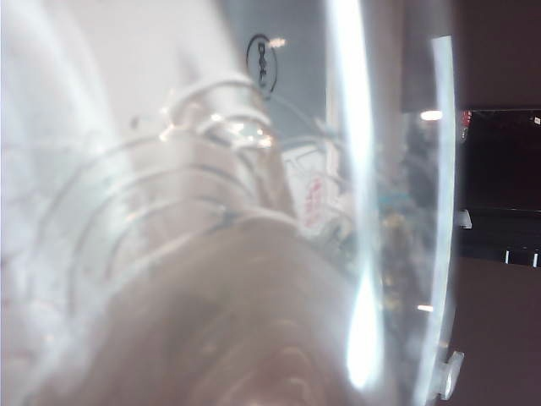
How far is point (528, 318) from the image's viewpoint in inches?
20.26

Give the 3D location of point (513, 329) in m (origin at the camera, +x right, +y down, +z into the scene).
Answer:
(0.326, 0.175, 0.528)

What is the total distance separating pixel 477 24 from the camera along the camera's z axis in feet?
1.515

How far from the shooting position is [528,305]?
51.1 cm

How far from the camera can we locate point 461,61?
1.576 feet

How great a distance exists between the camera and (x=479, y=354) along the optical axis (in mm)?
562

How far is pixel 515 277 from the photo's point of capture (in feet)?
1.677

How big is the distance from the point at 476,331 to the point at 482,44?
1.278 feet

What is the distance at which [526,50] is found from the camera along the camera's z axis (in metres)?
0.444

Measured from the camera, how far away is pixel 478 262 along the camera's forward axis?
53.0cm

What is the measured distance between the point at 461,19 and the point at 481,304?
1.243 feet

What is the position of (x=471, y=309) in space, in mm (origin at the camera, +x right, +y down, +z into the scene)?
(280, 154, 552)

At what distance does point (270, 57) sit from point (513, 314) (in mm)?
486

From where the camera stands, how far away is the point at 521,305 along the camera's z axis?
0.516m

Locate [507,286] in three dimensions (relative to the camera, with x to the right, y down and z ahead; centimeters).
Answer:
(31.1, 11.3, 51.8)
